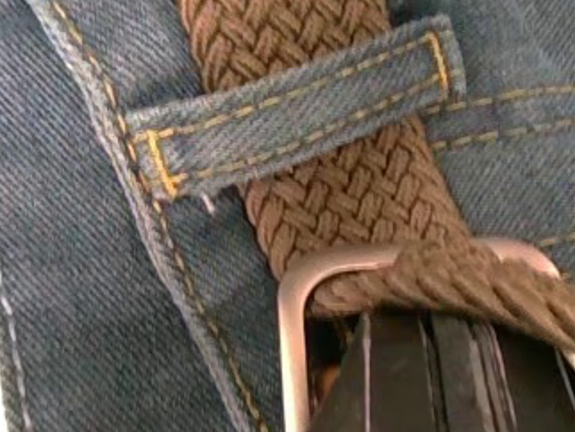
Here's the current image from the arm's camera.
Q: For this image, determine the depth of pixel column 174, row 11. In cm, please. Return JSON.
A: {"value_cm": 10.6}
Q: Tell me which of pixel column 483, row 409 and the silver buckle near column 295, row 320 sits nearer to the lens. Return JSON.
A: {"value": "pixel column 483, row 409"}
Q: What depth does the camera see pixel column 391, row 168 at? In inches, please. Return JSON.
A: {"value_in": 3.9}
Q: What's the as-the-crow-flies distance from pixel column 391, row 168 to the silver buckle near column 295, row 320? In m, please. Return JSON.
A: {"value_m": 0.027}
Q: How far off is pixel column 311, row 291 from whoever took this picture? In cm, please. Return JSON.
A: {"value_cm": 9.0}
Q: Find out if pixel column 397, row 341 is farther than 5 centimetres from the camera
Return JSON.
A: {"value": true}
